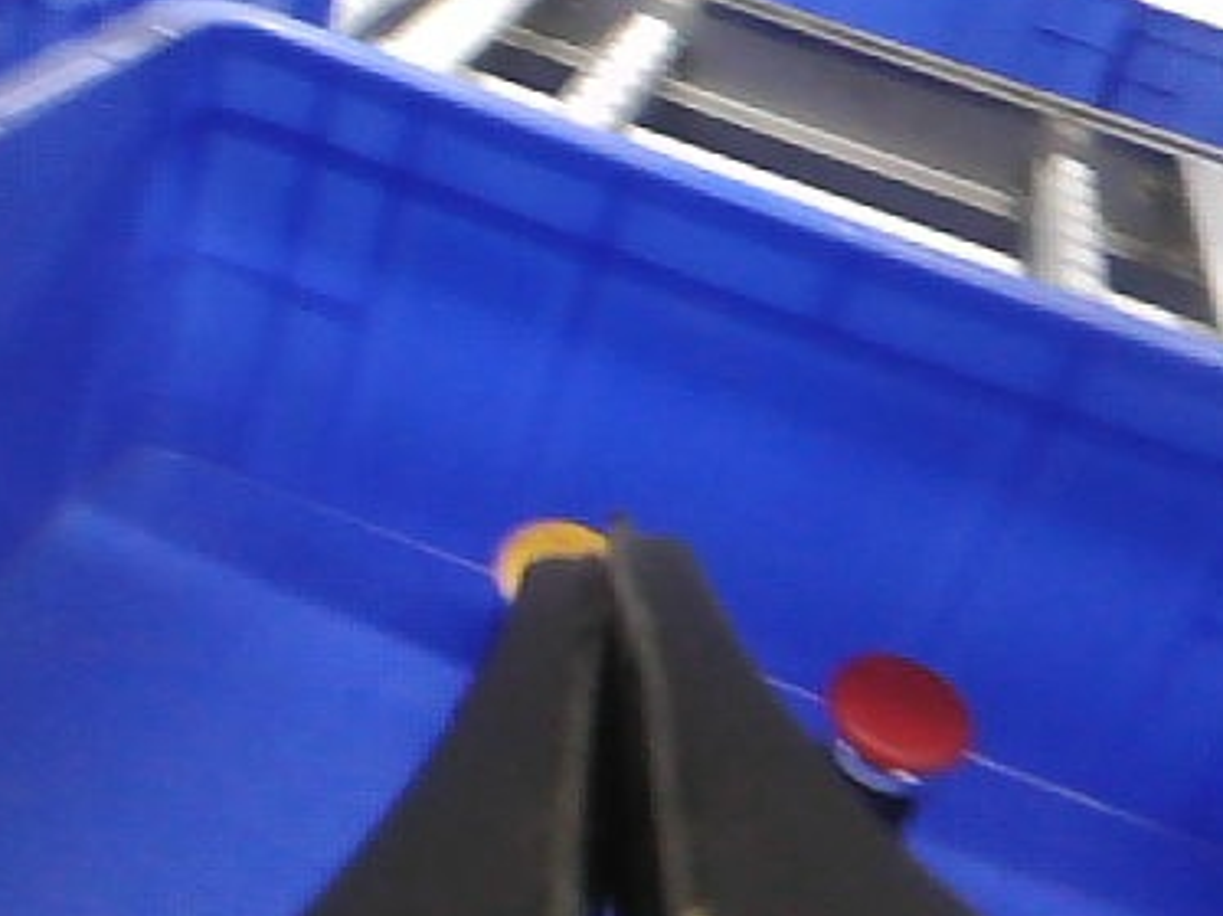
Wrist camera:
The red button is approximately 3.7 cm in width.
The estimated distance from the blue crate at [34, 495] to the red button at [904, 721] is 25.6 cm.
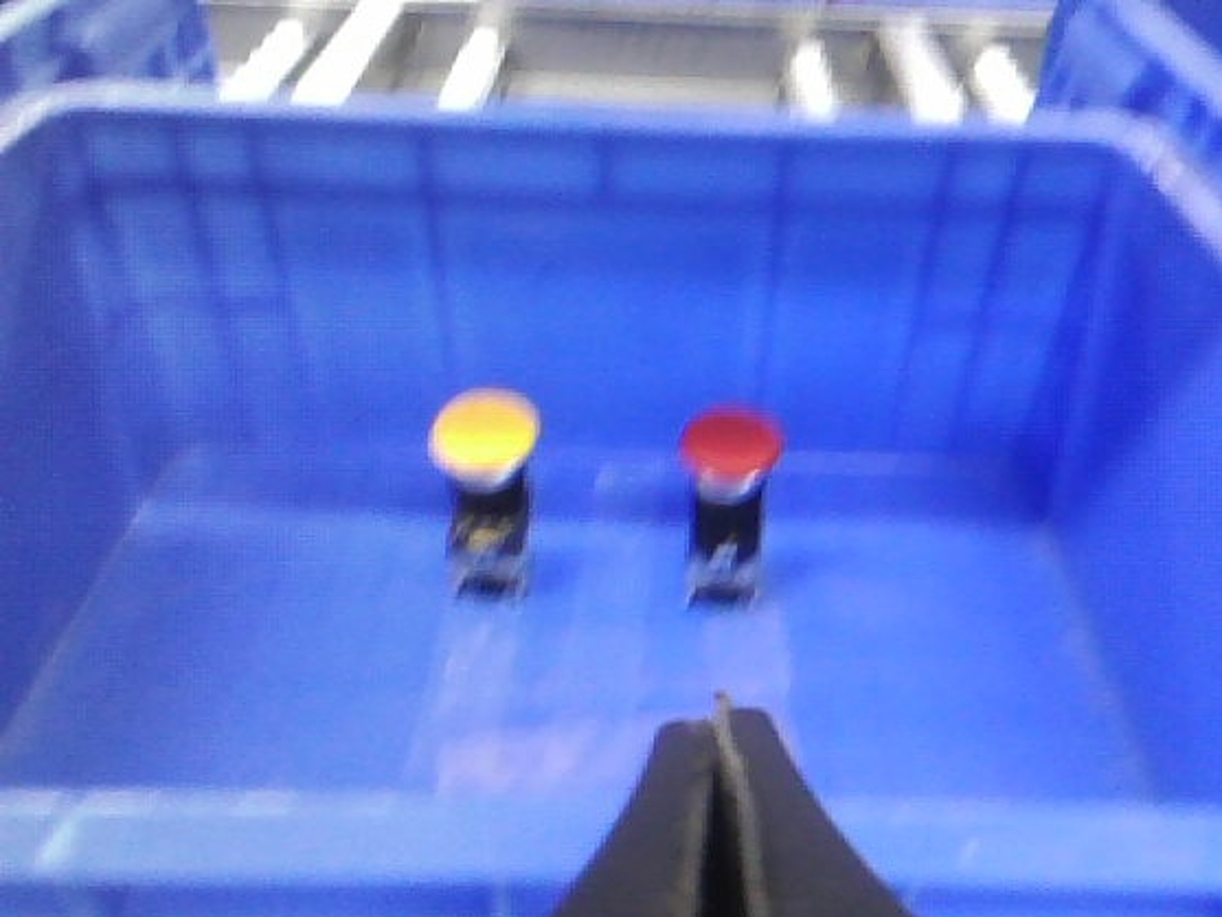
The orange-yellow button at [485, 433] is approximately 3.9 cm in width.
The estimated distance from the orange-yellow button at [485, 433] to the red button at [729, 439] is 9.1 cm.
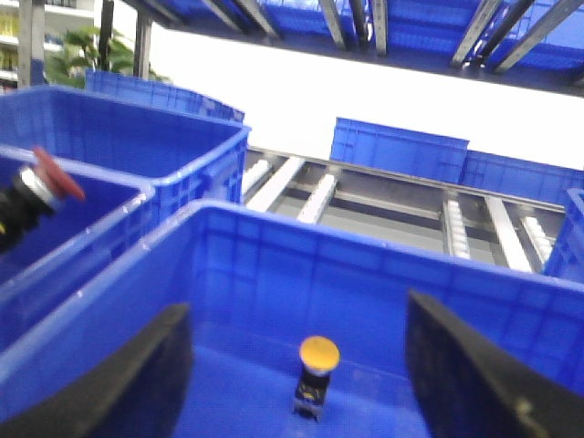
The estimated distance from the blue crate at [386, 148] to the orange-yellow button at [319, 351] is 114.5 cm.
